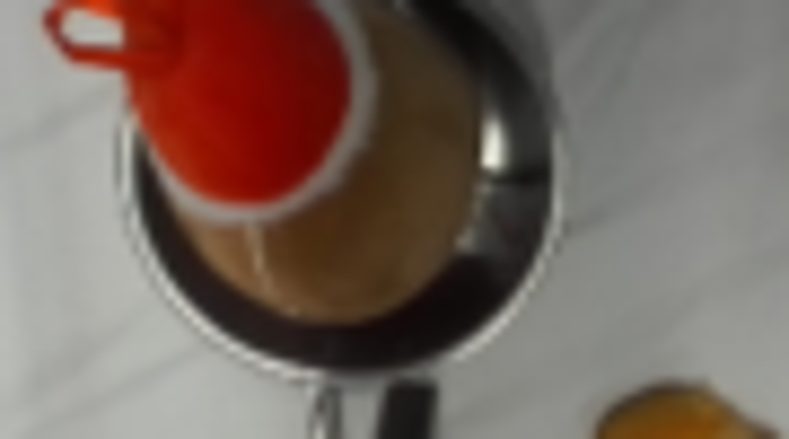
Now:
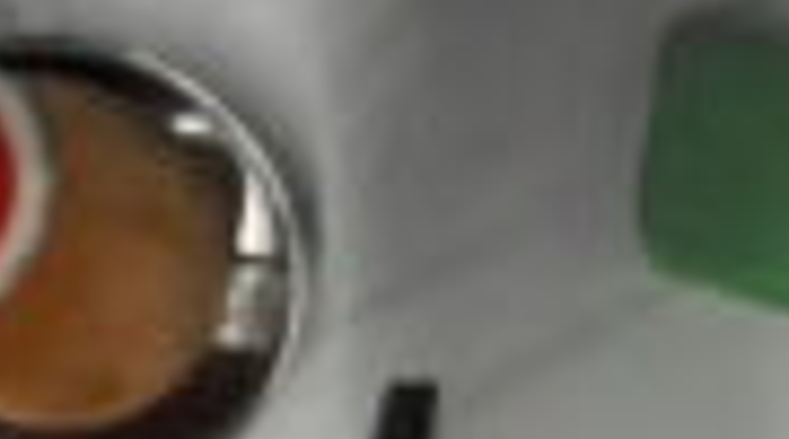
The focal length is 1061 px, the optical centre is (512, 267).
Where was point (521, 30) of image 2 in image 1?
out of view
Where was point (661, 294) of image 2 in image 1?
out of view
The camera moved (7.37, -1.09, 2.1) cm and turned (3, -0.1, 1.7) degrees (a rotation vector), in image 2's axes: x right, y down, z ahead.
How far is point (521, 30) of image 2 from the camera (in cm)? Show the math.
Same point in image 1: out of view, so can't triangulate
Estimated depth: about 33.0 cm
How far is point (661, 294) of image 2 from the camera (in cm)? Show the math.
Same point in image 1: out of view, so can't triangulate
Estimated depth: about 35.0 cm
